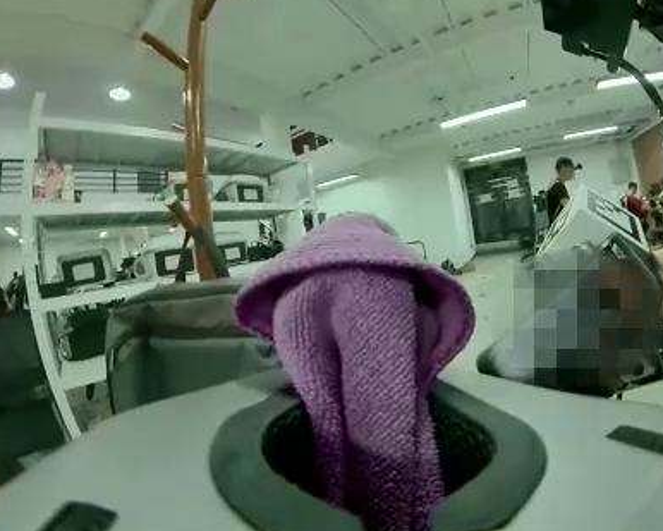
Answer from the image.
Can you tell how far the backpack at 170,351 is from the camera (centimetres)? It's roughly 28.6 cm from the lens.
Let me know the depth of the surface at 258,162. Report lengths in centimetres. It's about 205.2 cm away.
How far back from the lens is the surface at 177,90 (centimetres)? I'd estimate 196.1 cm.
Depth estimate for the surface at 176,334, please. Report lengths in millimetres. I'd estimate 289 mm.
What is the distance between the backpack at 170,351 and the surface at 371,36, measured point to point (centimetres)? About 271.7 cm apart.
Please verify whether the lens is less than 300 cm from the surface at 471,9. Yes.
